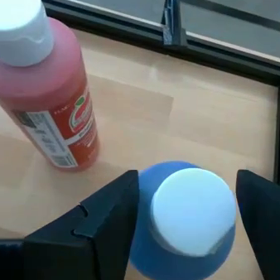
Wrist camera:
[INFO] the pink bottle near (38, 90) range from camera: 12.8 centimeters.
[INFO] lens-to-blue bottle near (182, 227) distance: 8.0 centimeters.
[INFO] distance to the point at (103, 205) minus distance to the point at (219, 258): -2.6 centimeters.
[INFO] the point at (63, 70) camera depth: 13.1 centimeters.
